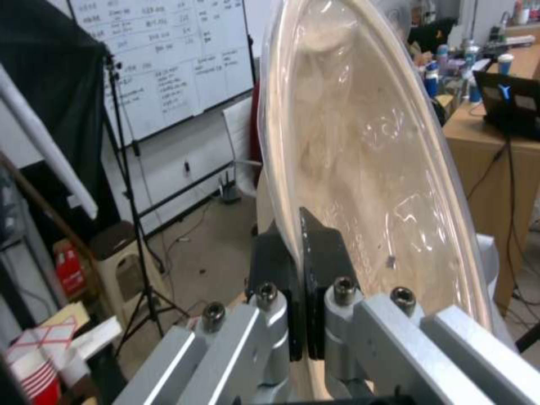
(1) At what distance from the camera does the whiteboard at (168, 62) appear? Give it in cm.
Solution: 225.6 centimetres
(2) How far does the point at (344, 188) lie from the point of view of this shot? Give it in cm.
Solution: 20.0 centimetres
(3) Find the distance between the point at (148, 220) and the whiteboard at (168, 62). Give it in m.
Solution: 1.103 metres
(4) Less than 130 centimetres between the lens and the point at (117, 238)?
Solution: No
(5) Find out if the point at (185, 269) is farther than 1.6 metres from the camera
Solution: Yes
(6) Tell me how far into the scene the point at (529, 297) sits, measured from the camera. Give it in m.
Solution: 1.603 metres
